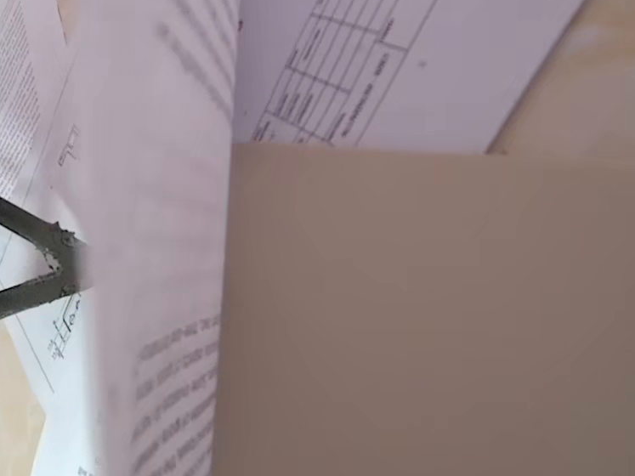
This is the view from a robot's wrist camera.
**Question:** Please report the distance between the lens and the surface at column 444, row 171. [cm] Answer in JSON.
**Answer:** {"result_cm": 13.2}

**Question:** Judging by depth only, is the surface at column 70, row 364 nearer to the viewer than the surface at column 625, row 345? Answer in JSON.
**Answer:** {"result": false}

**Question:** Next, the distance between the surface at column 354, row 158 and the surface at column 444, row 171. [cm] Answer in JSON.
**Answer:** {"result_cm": 2.2}

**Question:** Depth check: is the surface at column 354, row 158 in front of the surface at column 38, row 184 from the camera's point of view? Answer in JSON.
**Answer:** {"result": true}

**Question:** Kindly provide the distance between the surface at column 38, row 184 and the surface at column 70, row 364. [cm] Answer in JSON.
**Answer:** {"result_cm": 10.0}

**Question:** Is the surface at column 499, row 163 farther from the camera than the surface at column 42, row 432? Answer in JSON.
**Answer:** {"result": false}

